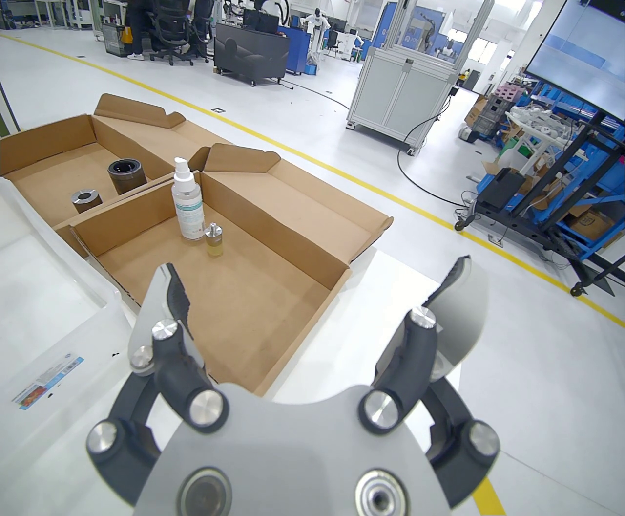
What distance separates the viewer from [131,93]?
2.25 metres

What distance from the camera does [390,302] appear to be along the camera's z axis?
397 millimetres

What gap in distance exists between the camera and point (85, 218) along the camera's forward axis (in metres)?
0.30

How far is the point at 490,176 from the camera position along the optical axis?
2.11 meters

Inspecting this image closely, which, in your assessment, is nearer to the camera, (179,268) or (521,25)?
(179,268)

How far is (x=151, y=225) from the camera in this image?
0.39m

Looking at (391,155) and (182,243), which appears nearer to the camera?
(182,243)

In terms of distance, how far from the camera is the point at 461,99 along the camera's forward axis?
513.8 centimetres

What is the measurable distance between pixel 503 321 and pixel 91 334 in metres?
1.65

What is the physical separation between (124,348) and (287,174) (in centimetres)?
47.4

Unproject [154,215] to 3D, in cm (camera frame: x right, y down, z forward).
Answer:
(-25.2, -5.8, 38.8)

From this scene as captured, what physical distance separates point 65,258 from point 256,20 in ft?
12.91

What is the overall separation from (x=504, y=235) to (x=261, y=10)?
3.78 meters

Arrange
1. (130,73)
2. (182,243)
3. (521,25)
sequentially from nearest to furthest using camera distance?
(182,243)
(130,73)
(521,25)

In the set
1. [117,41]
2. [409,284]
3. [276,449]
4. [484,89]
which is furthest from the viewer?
[484,89]

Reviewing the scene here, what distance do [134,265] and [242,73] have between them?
148.29 inches

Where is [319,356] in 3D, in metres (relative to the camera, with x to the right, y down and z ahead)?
(0.021, 0.145, 0.316)

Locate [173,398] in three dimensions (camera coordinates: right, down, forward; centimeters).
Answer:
(-3.8, 4.3, 6.5)

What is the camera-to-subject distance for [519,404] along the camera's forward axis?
907 millimetres

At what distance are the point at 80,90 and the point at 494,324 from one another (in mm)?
3889

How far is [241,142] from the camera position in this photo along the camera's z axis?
196.2 cm

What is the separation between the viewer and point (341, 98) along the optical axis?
12.508 feet

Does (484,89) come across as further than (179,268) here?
Yes
